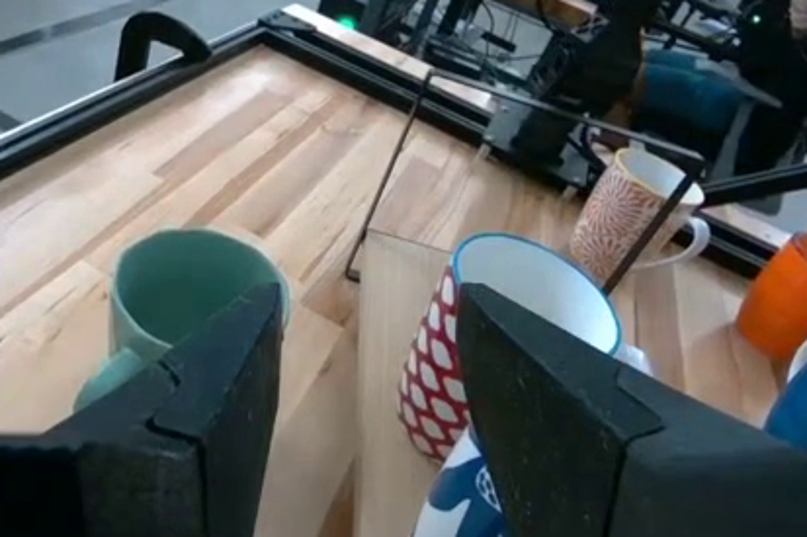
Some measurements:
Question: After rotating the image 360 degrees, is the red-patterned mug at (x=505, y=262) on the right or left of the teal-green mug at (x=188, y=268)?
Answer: right

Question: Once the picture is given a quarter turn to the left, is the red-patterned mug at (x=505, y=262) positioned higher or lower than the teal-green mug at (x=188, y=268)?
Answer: higher

